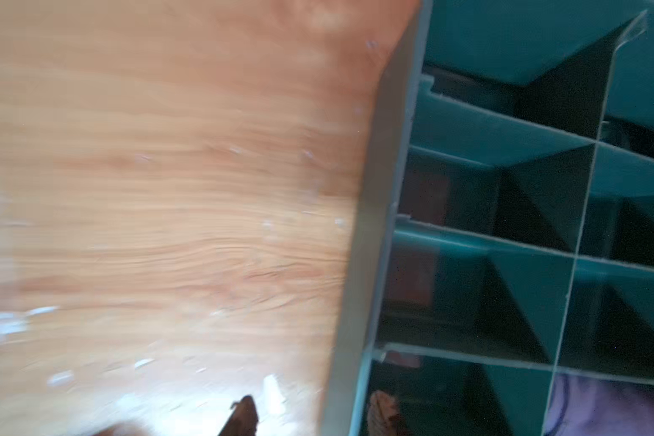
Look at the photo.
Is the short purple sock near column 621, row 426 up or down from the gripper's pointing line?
Down.

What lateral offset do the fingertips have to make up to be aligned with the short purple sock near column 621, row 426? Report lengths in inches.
Right 7.3 in.

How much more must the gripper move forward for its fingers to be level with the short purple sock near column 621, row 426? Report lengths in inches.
~1.7 in.

